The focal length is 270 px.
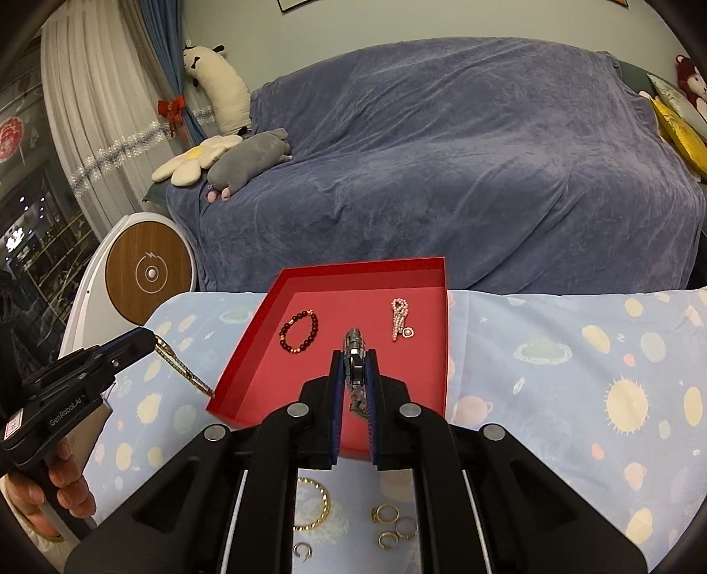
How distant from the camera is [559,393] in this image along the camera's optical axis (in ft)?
0.65

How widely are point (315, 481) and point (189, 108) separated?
1.91 m

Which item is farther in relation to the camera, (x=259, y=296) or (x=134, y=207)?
(x=134, y=207)

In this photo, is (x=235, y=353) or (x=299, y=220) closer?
(x=235, y=353)

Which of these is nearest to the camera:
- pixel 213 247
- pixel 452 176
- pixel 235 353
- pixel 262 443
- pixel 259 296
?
pixel 262 443

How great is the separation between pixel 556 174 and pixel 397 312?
64.7 cm

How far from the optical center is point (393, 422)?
0.08 metres

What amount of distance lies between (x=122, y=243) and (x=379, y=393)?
45.89 inches

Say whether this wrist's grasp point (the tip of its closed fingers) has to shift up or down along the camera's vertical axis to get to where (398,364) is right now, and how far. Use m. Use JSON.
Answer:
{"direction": "down", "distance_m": 0.049}

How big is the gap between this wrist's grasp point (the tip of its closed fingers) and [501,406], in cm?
18.1

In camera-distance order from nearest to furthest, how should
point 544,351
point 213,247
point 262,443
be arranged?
1. point 262,443
2. point 544,351
3. point 213,247

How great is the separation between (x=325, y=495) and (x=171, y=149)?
1772mm

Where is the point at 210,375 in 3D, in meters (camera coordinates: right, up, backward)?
(-0.208, -0.130, -0.342)

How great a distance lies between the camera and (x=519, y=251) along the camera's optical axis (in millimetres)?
652

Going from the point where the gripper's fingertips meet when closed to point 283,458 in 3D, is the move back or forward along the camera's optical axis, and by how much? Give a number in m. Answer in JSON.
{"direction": "back", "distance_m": 0.072}

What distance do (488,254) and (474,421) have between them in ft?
1.91

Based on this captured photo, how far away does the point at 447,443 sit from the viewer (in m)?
0.06

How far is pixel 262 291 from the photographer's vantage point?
1.11 meters

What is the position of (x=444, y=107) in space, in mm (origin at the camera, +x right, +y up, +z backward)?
(349, 694, -842)

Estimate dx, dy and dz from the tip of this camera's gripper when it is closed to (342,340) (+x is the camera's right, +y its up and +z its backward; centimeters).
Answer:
(-1.6, -3.0, -20.8)

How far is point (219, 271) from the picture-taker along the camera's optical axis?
1152mm

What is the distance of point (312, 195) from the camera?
0.83 meters

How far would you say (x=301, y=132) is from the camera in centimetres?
121.0

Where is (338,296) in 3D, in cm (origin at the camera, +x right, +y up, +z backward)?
(-2.2, -1.3, -40.1)

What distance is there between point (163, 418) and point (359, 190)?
73.8 centimetres

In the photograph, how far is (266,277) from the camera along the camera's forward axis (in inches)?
41.76

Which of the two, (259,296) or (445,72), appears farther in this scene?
(445,72)
